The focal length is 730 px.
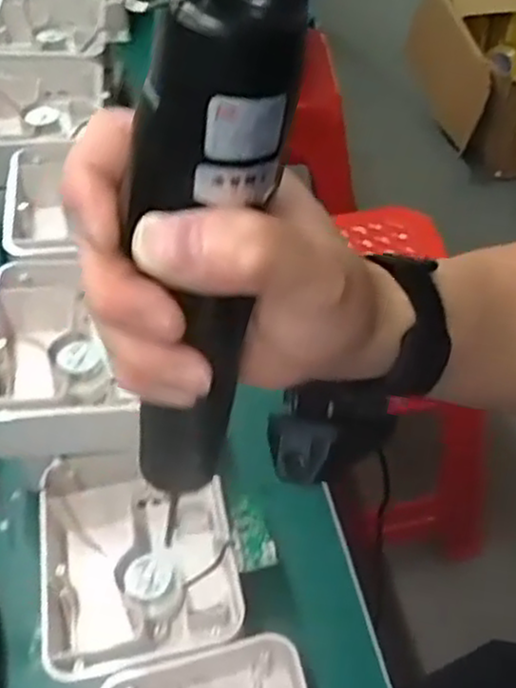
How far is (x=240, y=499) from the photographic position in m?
0.444

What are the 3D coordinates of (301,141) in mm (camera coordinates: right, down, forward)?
(75, -342, 1231)

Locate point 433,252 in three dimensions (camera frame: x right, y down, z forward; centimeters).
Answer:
(23.8, -12.4, 97.1)

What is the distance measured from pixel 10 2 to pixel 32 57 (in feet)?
0.291

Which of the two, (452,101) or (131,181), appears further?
(452,101)

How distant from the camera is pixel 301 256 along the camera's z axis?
210mm

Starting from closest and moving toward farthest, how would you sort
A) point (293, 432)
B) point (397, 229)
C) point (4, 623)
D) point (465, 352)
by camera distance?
point (293, 432) < point (465, 352) < point (4, 623) < point (397, 229)

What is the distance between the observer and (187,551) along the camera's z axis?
0.429 metres

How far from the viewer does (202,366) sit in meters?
0.238

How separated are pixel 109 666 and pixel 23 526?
12.2 cm

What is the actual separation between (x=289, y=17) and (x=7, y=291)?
33.7 cm

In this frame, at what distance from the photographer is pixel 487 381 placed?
1.236ft

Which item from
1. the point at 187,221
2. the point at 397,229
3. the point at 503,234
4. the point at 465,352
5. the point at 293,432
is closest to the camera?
the point at 187,221

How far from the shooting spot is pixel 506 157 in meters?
1.699

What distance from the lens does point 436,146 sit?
5.709 ft

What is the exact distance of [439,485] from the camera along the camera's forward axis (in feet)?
3.417

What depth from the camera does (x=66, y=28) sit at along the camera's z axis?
73.2cm

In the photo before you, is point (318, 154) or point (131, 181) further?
point (318, 154)

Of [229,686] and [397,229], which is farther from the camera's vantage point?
[397,229]

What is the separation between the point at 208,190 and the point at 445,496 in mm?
953

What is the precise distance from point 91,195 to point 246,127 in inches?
2.23

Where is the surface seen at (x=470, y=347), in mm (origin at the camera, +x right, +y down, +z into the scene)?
(111, 2, 374)

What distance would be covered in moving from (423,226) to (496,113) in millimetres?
751
